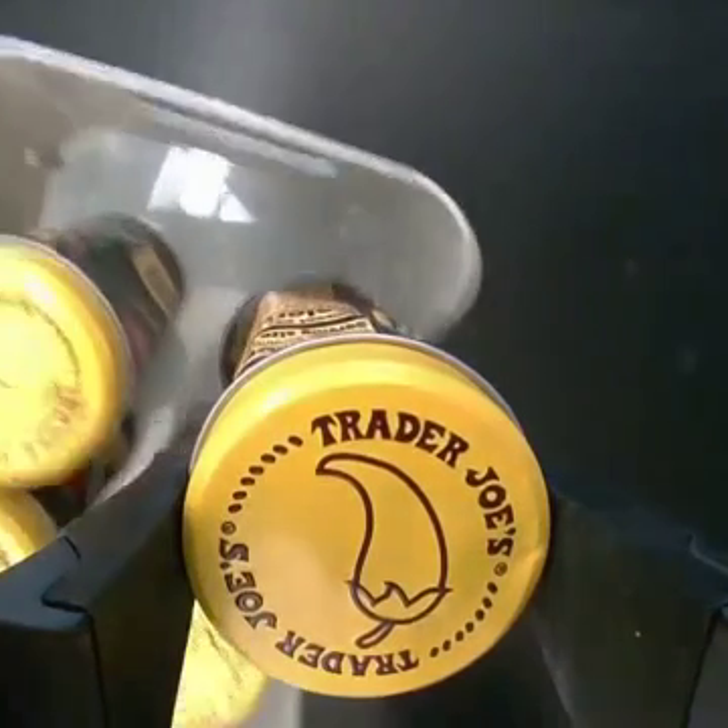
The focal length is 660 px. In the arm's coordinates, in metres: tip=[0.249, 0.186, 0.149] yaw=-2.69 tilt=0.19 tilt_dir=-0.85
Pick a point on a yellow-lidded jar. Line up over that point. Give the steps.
Yellow-lidded jar: at (365, 514)
Spot straight below the gripper: (348, 486)
Gap right in the image: about 0.001 m
Gap up in the image: about 0.007 m (measured in the arm's xy plane; from this camera angle, the point appears below the landing spot)
Image right, in the arm's axes = (cos(yaw), sin(yaw)) = (cos(-2.69), sin(-2.69)) = (-0.900, -0.436)
Image up, in the arm's axes = (-sin(yaw), cos(yaw)) = (0.436, -0.900)
Move = gap right * image right + gap up * image up = 0.001 * (-0.900, -0.436) + 0.007 * (0.436, -0.900) = (0.002, -0.007) m
Target = tip + move = (0.249, 0.186) + (0.002, -0.007) = (0.251, 0.179) m
Length of the move = sqrt(0.002^2 + (-0.007)^2) = 0.007 m
Lined up before the move (within 0.02 m)? 0.007 < 0.02, so yes
